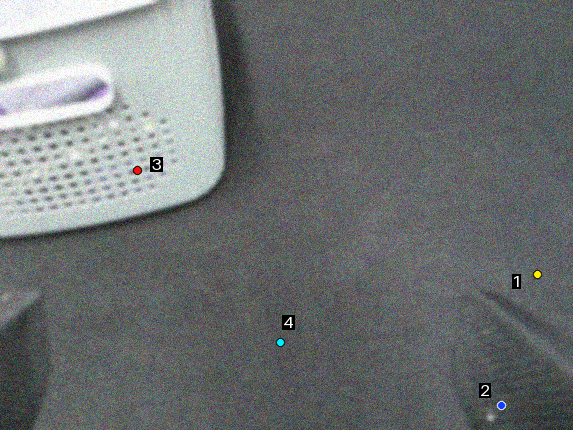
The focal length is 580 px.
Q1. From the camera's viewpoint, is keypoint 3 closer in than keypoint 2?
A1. no

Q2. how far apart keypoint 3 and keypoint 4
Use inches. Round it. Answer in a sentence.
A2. From keypoint 3 to keypoint 4 it is 5in.

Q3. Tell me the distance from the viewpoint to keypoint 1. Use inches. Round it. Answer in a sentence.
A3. Looking through the camera, keypoint 1 is about 15in away.

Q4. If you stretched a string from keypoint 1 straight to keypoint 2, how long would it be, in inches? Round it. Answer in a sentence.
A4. The segment joining keypoint 1 and keypoint 2 has a length of 12in.

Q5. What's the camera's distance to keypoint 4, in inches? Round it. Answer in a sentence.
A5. In this image, the depth of keypoint 4 is roughly 14in.

